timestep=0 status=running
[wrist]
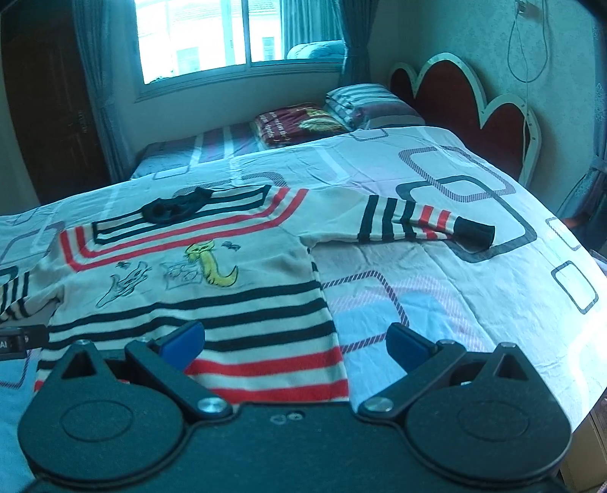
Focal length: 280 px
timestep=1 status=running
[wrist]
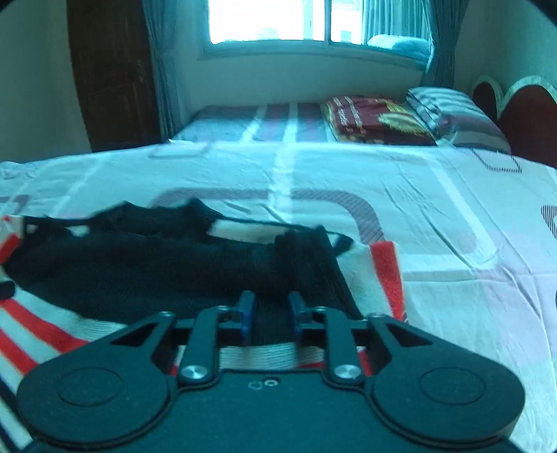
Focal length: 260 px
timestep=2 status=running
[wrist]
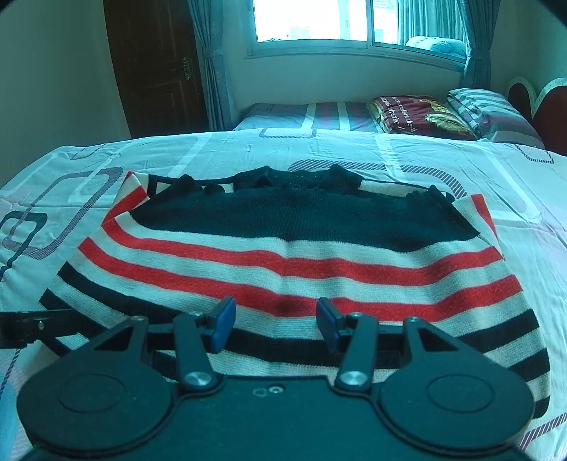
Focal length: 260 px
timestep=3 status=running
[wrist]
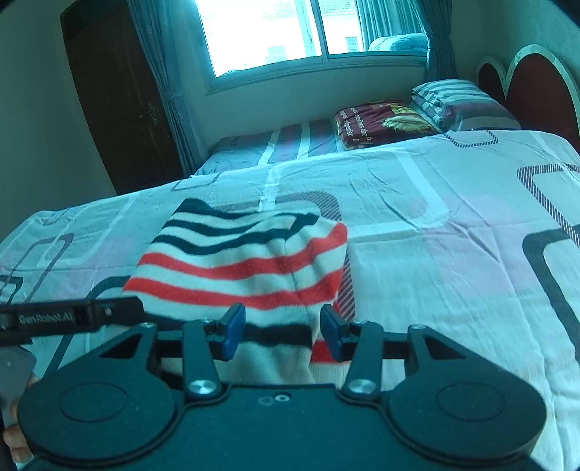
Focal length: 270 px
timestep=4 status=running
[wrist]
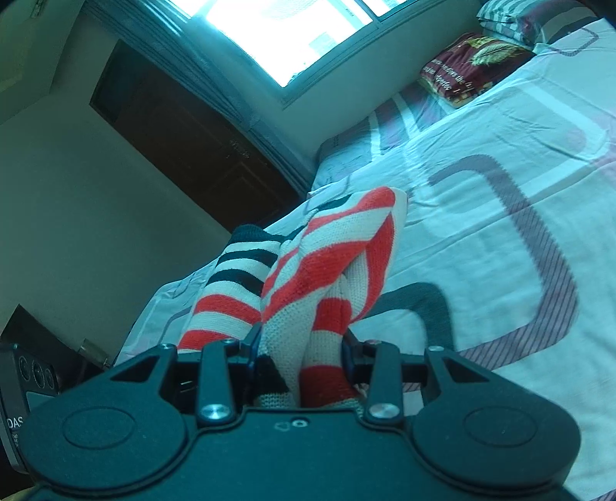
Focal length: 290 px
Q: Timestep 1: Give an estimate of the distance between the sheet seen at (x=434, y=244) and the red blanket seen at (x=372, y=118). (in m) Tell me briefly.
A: 1.02 meters
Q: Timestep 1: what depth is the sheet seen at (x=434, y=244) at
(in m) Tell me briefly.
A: 0.22 meters, roughly.
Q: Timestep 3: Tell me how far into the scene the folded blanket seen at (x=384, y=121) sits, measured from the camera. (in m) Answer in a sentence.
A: The depth is 1.12 meters.
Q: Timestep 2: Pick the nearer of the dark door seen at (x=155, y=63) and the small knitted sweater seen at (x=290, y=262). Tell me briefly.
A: Looks like the small knitted sweater.
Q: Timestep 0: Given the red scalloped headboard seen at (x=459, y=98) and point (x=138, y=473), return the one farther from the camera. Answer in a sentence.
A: The red scalloped headboard seen at (x=459, y=98) is further.
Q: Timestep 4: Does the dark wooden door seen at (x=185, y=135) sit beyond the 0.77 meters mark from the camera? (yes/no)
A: Yes.
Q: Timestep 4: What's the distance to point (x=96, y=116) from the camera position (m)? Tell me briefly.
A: 1.83 meters, roughly.
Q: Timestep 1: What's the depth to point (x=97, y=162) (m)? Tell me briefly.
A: Approximately 0.39 meters.
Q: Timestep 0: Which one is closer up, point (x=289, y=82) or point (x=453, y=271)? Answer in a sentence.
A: The nearer one is point (x=453, y=271).
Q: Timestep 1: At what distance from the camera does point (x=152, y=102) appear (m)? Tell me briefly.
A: Roughly 1.58 meters from the viewpoint.
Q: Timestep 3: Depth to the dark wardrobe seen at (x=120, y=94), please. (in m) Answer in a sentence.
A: The dark wardrobe seen at (x=120, y=94) sits about 1.58 meters away.
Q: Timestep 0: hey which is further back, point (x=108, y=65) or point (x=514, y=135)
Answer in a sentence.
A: Point (x=108, y=65) sits farther back.
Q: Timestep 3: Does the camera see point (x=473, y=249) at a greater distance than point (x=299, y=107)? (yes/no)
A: No.
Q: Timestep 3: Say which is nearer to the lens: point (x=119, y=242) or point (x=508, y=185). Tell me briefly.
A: Point (x=508, y=185).
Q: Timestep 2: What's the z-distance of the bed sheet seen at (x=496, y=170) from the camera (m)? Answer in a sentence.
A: The bed sheet seen at (x=496, y=170) sits about 0.33 meters away.
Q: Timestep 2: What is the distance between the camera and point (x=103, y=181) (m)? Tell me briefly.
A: 0.41 meters from the camera.
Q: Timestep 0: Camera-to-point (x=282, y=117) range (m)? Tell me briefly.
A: About 1.58 meters from the camera.
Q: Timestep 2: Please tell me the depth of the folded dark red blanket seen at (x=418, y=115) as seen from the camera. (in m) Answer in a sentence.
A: I'd estimate 1.05 meters.
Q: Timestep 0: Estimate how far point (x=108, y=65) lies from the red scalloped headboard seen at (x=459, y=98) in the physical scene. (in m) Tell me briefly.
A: approx 2.27 meters
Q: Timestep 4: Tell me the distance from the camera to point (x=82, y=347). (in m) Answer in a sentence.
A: It's about 1.27 meters away.
